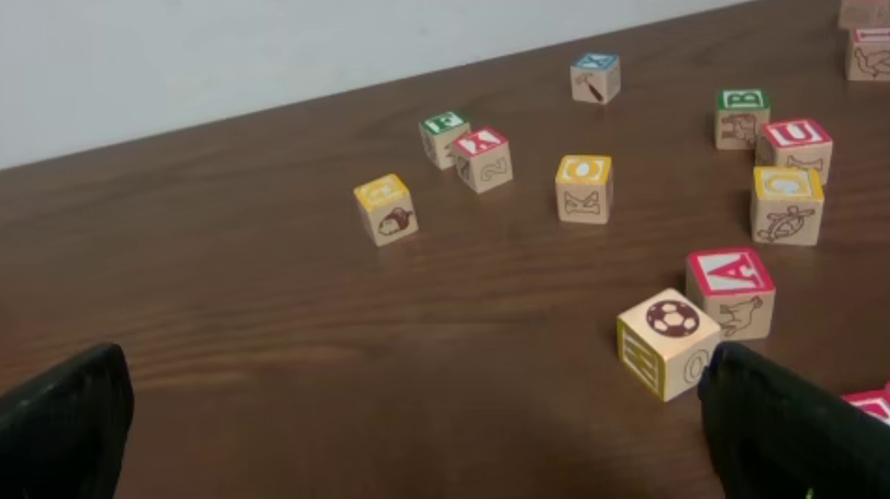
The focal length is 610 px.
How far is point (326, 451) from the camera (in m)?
0.277
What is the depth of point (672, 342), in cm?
24.9
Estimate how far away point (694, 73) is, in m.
0.498
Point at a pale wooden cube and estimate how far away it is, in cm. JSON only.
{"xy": [789, 197], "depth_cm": 30.8}
